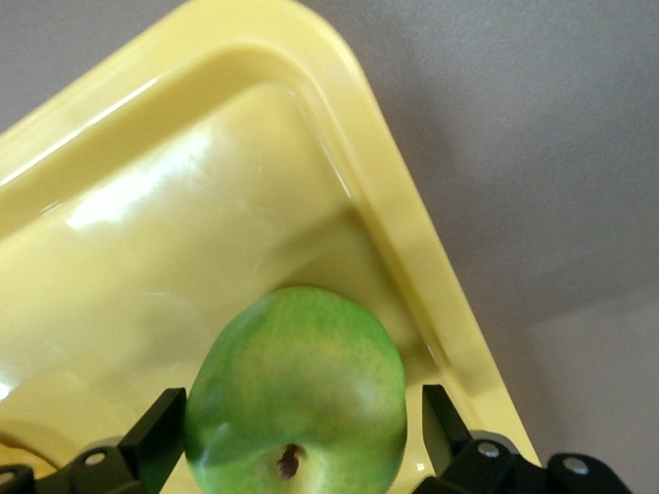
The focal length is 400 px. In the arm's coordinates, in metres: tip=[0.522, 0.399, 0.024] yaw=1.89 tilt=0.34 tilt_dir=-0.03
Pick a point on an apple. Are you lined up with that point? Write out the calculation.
Apple: pixel (296, 407)
Spot straight below the gripper: (314, 352)
Offset right in the image ~ 0.005 m (measured in the arm's xy plane; from this camera angle, the point appears left of the landing spot)
Offset up in the image ~ 0.033 m (measured in the arm's xy plane; from this camera angle, the point appears below the landing spot)
Image right, in the arm's axes = (cos(yaw), sin(yaw)) = (cos(1.89), sin(1.89)) = (-0.314, 0.949)
Image up, in the arm's axes = (-sin(yaw), cos(yaw)) = (-0.949, -0.314)
Move = offset right * image right + offset up * image up = 0.005 * (-0.314, 0.949) + 0.033 * (-0.949, -0.314) = (-0.033, -0.006) m
Target = tip + move = (0.522, 0.399) + (-0.033, -0.006) = (0.489, 0.393) m
Length of the move = sqrt((-0.033)**2 + (-0.006)**2) = 0.034 m
Lined up (within 0.02 m)? 0.034 >= 0.02, so no
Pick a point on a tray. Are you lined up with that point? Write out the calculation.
Tray: pixel (220, 167)
Spot straight below the gripper: (314, 352)
Offset right in the image ~ -0.034 m
Offset up in the image ~ 0.087 m
Image right, in the arm's axes = (cos(yaw), sin(yaw)) = (cos(1.89), sin(1.89)) = (-0.314, 0.949)
Image up, in the arm's axes = (-sin(yaw), cos(yaw)) = (-0.949, -0.314)
Move = offset right * image right + offset up * image up = -0.034 * (-0.314, 0.949) + 0.087 * (-0.949, -0.314) = (-0.072, -0.060) m
Target = tip + move = (0.522, 0.399) + (-0.072, -0.060) = (0.450, 0.339) m
Length of the move = sqrt((-0.072)**2 + (-0.060)**2) = 0.094 m
Lined up (within 0.02 m)? 0.094 >= 0.02, so no
